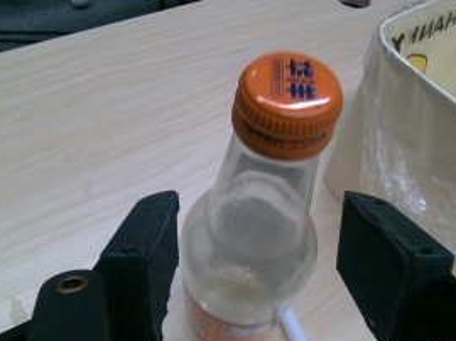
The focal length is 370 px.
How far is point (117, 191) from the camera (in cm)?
31.8
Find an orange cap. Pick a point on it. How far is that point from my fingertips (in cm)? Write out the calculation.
Where the fingertips would meet: at (261, 227), depth ~ 11.4 cm
Orange cap: at (287, 97), depth ~ 9.5 cm
Forward = object depth - fingertip depth = 9.5 - 11.4 = -1.9 cm
Right of the fingertips ~ 0.5 cm
Down from the fingertips ~ -3.5 cm
Distance = sqrt(forward**2 + right**2 + down**2) = sqrt((-1.9)**2 + 0.5**2 + (-3.5)**2) = 4.0 cm
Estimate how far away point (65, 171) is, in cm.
32.6
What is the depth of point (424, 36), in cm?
27.2
